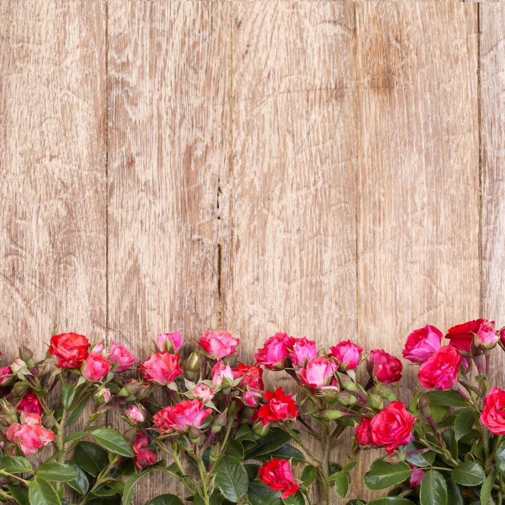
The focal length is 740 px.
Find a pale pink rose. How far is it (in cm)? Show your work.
Pixel: (29, 434)
Endpoints: (7, 429), (53, 438)
Size in the image = √((53 − 7)² + (438 − 429)²) = 47 px
Physical size ≈ 4.1 cm
Depth = focal length × physical size ÷ size in the image = 740 × 4.1 ÷ 47 = 64.6 cm
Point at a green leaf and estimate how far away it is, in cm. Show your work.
Pixel: (231, 479)
Endpoints: (224, 456), (237, 501)
Size in the image = √((237 − 224)² + (501 − 456)²) = 47 px
Physical size ≈ 4.2 cm
Depth = focal length × physical size ÷ size in the image = 740 × 4.2 ÷ 47 = 66.1 cm
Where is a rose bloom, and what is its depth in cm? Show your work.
Pixel: (182, 416)
Endpoints: (154, 422), (211, 409)
Size in the image = √((211 − 154)² + (422 − 409)²) = 58 px
Physical size ≈ 5.1 cm
Depth = focal length × physical size ÷ size in the image = 740 × 5.1 ÷ 58 = 65.1 cm
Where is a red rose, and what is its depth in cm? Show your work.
Pixel: (392, 426)
Endpoints: (386, 451), (402, 403)
Size in the image = √((402 − 386)² + (451 − 403)²) = 51 px
Physical size ≈ 4.3 cm
Depth = focal length × physical size ÷ size in the image = 740 × 4.3 ÷ 51 = 62.4 cm
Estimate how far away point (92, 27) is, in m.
0.73
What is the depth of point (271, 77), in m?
0.73
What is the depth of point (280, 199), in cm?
73.0
